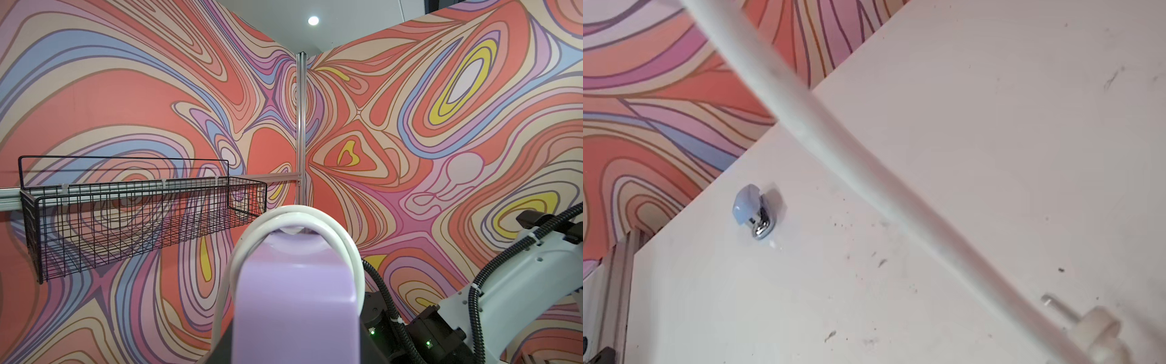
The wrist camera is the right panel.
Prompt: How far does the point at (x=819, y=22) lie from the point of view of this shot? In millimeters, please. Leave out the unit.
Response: 610

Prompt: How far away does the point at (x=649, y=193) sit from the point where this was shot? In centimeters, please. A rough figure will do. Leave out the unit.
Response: 62

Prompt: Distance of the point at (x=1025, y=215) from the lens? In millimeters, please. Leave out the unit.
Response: 306

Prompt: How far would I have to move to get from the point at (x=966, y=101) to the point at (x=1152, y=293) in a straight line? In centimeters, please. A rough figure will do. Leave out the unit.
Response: 21

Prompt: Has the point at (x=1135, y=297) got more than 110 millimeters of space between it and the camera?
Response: yes

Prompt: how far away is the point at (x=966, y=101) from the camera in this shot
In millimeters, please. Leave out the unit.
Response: 407

